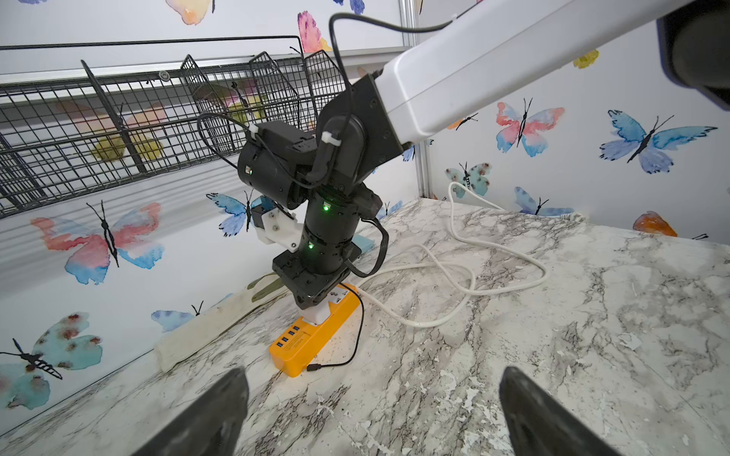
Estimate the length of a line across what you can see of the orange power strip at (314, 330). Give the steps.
Actual size ≈ 5.4 cm
Edge pixels: (300, 317), (327, 341)
Size in the image = √((327 - 300)² + (341 - 317)²) = 36 px
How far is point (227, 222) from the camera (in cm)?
53.0
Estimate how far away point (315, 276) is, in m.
0.291
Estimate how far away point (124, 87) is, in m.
0.374
